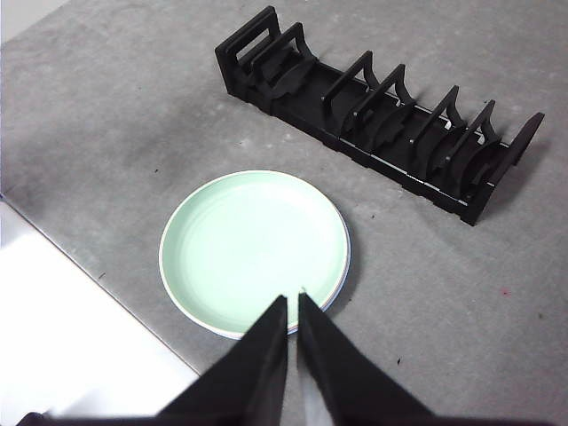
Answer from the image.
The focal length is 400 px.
**Question:** what's the real distance the point at (x=510, y=269) to the point at (x=446, y=130)
Report lengths in centimeters. Tell me briefly.
**Answer:** Measured in 3D, the distance from the point at (x=510, y=269) to the point at (x=446, y=130) is 18.5 cm.

**Question:** Tell me how far into the scene the point at (x=446, y=130) sits, measured from the camera. Report lengths in centimeters. Tell me briefly.
**Answer:** From the viewpoint of this photo, the point at (x=446, y=130) is 50.3 cm away.

**Question:** Where along the depth axis is the point at (x=72, y=344), counting from the camera? Report lengths in centimeters. Tell me briefly.
**Answer:** Along the camera's viewing axis, the point at (x=72, y=344) is 43.7 cm out.

**Question:** Could you tell me how far apart the point at (x=225, y=59) and the point at (x=255, y=134) really are? Report lengths in centimeters. Tell me briefly.
**Answer:** A string stretched from the point at (x=225, y=59) to the point at (x=255, y=134) would measure 11.1 cm.

